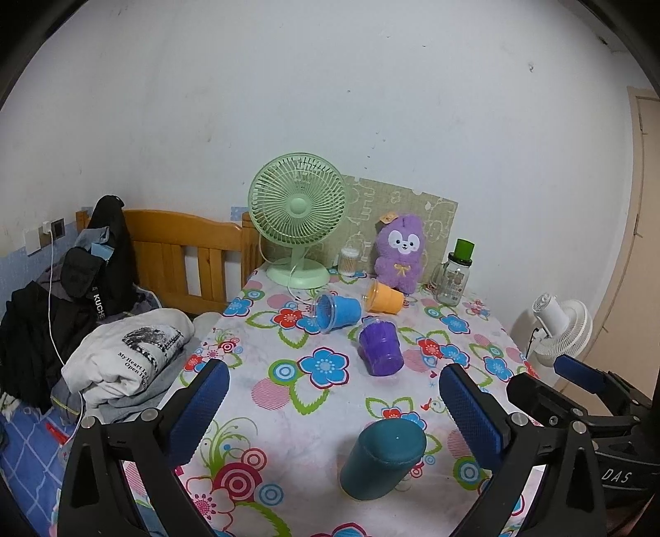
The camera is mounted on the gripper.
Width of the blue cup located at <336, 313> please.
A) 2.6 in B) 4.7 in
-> A)
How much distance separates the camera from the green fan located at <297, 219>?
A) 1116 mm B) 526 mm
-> B)
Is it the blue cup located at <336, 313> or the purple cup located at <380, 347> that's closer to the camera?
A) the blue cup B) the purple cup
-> B)
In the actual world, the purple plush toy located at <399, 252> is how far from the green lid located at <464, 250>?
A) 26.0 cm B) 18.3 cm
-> B)
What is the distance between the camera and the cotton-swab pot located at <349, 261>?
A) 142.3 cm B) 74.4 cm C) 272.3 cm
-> B)
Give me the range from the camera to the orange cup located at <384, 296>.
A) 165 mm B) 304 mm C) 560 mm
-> C)
